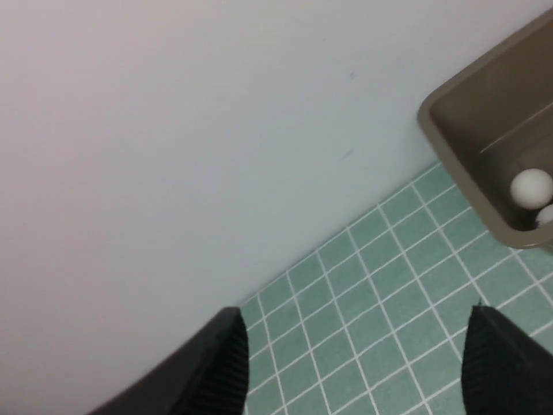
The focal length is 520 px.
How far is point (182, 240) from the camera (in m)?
0.580
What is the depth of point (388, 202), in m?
0.636
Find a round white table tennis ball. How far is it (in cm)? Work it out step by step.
Location: (531, 186)
Opposite edges: (523, 170), (541, 207)
Apparent span = √((541 - 523)² + (207 - 170)²) = 41 px
Real span ≈ 3.9 cm
Depth = focal length × real span / apparent span = 520 × 3.9 / 41 = 49.5 cm
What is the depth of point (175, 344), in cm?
69.6
